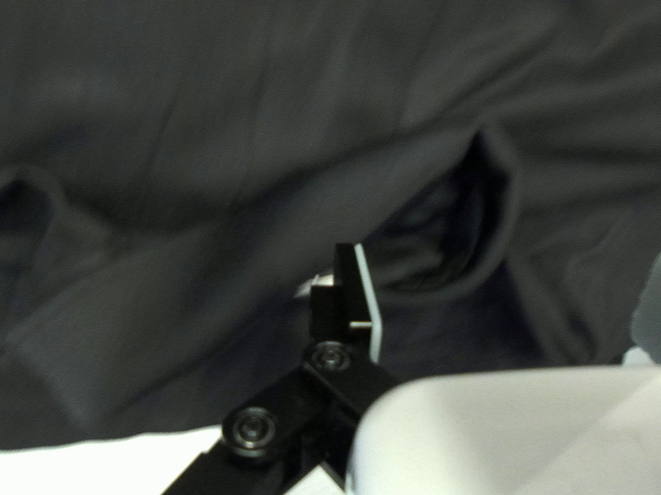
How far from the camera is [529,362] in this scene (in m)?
0.31

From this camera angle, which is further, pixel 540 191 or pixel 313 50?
pixel 540 191

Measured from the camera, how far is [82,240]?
17.3 cm

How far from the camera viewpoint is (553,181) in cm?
28.6

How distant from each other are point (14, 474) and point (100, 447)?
0.04 meters

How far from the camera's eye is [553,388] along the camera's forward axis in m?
0.08

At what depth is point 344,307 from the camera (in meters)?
0.12

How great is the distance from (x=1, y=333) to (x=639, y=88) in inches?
12.35

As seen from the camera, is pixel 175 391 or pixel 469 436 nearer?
pixel 469 436

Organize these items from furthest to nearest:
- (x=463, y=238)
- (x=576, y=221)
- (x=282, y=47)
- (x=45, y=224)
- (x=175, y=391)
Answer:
1. (x=576, y=221)
2. (x=463, y=238)
3. (x=175, y=391)
4. (x=282, y=47)
5. (x=45, y=224)

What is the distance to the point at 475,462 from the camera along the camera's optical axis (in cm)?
6.9

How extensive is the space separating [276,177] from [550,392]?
0.465 ft

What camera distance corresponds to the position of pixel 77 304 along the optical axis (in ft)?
0.57

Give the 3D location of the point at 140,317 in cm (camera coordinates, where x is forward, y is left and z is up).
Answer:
(18.3, 6.9, -2.6)

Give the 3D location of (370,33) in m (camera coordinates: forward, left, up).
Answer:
(0.208, -0.015, 0.084)

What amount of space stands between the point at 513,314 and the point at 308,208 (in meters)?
0.15

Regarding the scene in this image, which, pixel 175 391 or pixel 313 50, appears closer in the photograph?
pixel 313 50

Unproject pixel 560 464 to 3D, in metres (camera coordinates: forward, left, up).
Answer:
(0.069, -0.029, -0.028)

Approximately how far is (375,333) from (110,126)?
11.2 centimetres

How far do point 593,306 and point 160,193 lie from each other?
24.6 centimetres

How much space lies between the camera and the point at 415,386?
8.1cm

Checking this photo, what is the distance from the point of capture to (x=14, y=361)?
7.57 inches

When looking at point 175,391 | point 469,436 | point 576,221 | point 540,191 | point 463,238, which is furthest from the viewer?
point 576,221
